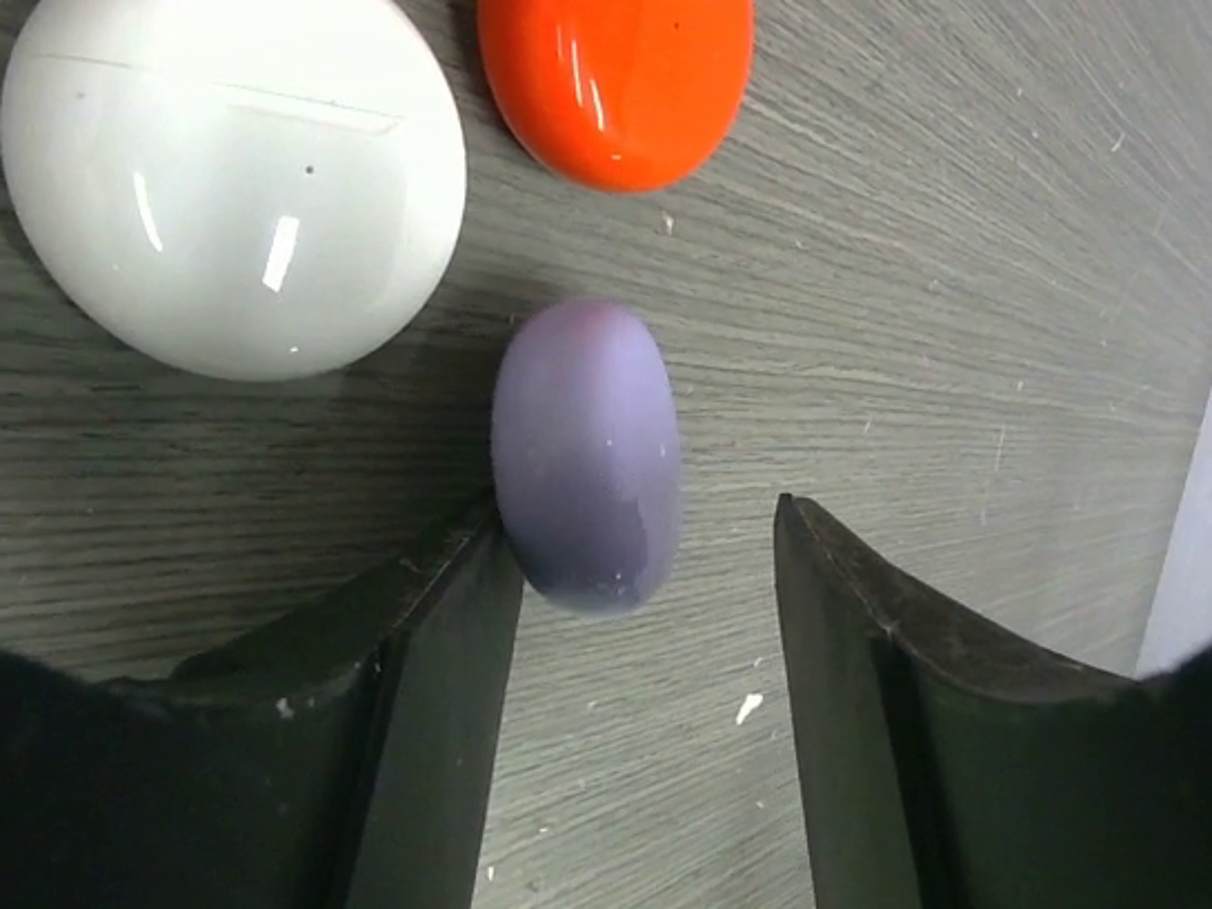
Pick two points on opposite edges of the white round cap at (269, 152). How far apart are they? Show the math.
Real size ≈ 4.7 cm
Edge pixels: (3, 152), (463, 152)
Size in the image = 463 − 3 = 460 px
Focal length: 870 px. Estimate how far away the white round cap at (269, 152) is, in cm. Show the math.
Distance = focal length × real size / size in the image = 870 × 4.7 / 460 = 8.9 cm
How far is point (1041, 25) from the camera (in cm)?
27.2
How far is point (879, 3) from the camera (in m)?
0.203
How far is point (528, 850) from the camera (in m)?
0.175
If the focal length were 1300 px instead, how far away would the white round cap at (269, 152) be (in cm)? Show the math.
Distance = focal length × real size / size in the image = 1300 × 4.7 / 460 = 13.3 cm
